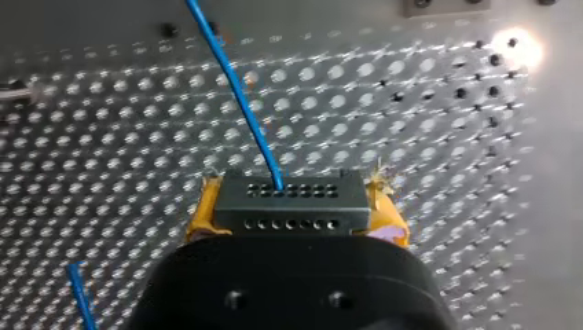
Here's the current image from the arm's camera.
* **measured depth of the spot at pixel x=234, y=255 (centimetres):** 8.2
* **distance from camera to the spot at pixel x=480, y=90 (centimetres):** 27.1
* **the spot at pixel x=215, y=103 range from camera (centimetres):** 30.4
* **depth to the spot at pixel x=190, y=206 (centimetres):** 33.3
